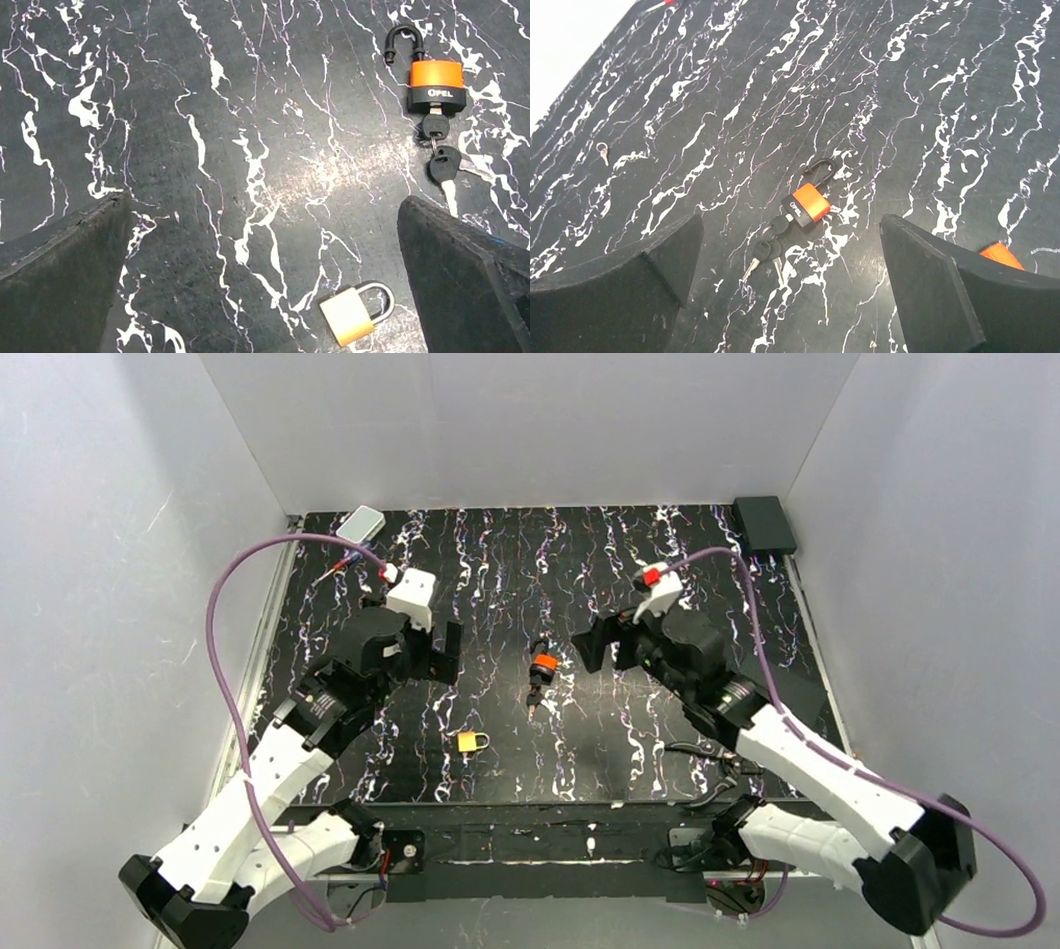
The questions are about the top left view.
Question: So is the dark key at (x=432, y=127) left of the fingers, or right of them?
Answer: right

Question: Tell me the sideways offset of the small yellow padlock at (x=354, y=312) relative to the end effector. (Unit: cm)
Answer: right 6.8cm

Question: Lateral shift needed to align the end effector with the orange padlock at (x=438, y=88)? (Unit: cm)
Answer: right 14.4cm

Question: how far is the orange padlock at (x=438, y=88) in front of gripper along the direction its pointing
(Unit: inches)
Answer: 7.9in

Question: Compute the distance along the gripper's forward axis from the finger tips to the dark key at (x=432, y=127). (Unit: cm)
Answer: 17.7cm

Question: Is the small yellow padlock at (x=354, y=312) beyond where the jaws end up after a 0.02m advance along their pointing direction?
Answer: yes

